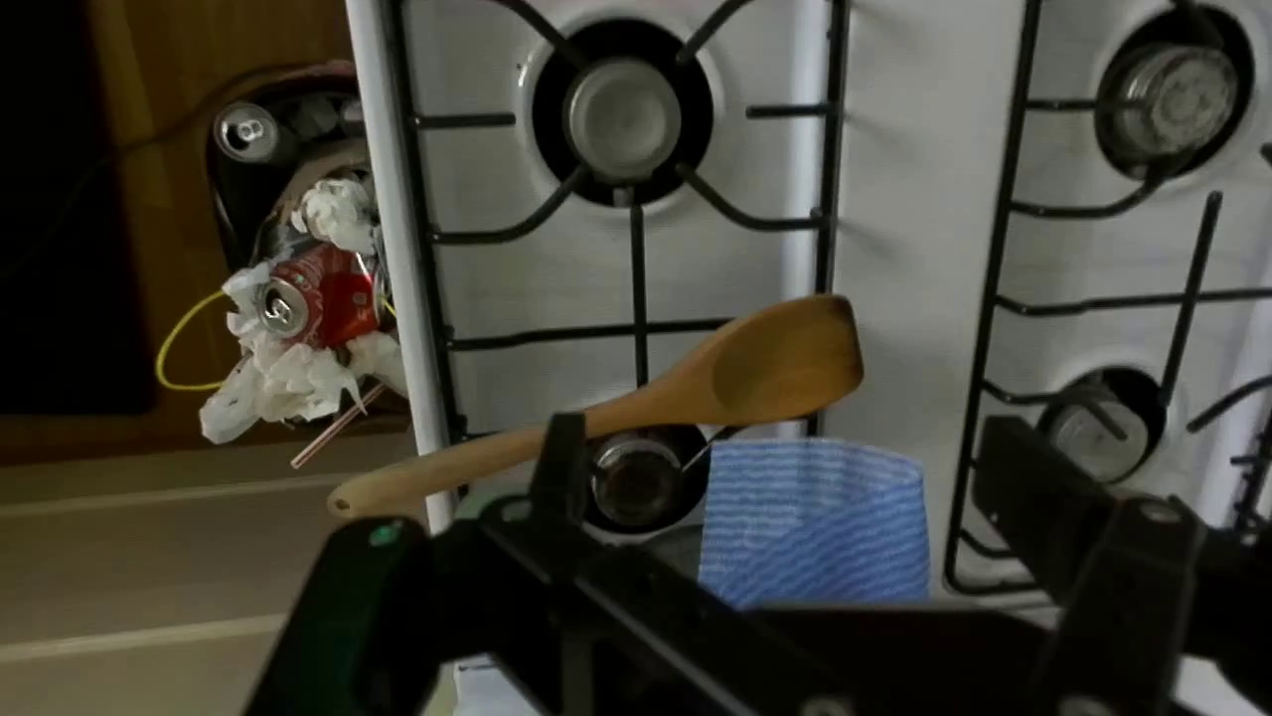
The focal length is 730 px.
Prompt: Is the red can at x=320, y=301's width under 70 millimeters?
Response: no

Prompt: Find which of the handle at x=421, y=475 and the red can at x=320, y=301 lies farther from the camera.
Response: red can

Prompt: Is the wooden spoon at x=775, y=366 nearer to the camera than the burner grate at x=1190, y=296, or the other way round?
Response: wooden spoon

Prompt: What's the distance between the handle at x=421, y=475 and the wooden spoon at x=775, y=366 in mm?
Response: 205

